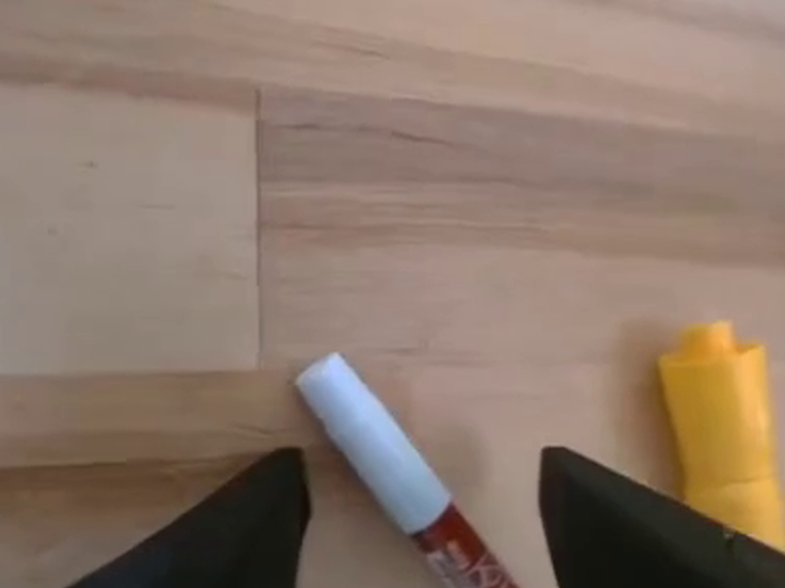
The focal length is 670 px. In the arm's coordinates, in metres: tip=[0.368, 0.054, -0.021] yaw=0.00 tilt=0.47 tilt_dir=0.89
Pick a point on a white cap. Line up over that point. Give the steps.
White cap: pixel (361, 425)
Where the gripper would land: (425, 483)
Error right in the picture ≈ -0.016 m
Error up in the picture ≈ 0.011 m
Picture right, in the arm's axes = (cos(yaw), sin(yaw)) = (cos(0.00), sin(0.00)) = (1.000, 0.000)
Picture up, in the arm's axes = (-sin(yaw), cos(yaw)) = (0.000, 1.000)
Move = error right * picture right + error up * picture up = -0.016 * (1.000, 0.000) + 0.011 * (0.000, 1.000) = (-0.016, 0.011) m
Goal = tip + move = (0.368, 0.054) + (-0.016, 0.011) = (0.352, 0.065) m
Length of the move = sqrt((-0.016)^2 + 0.011^2) = 0.019 m
Already lined up (within 0.02 m)? 0.019 < 0.02, so yes
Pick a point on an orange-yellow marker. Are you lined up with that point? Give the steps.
Orange-yellow marker: pixel (715, 369)
Where the gripper would land: (425, 483)
Error right in the picture ≈ 0.039 m
Error up in the picture ≈ 0.018 m
Picture right, in the arm's axes = (cos(yaw), sin(yaw)) = (cos(0.00), sin(0.00)) = (1.000, 0.000)
Picture up, in the arm's axes = (-sin(yaw), cos(yaw)) = (0.000, 1.000)
Move = error right * picture right + error up * picture up = 0.039 * (1.000, 0.000) + 0.018 * (0.000, 1.000) = (0.039, 0.018) m
Goal = tip + move = (0.368, 0.054) + (0.039, 0.018) = (0.407, 0.072) m
Length of the move = sqrt(0.039^2 + 0.018^2) = 0.043 m
Lined up (within 0.02 m)? 0.043 >= 0.02, so no
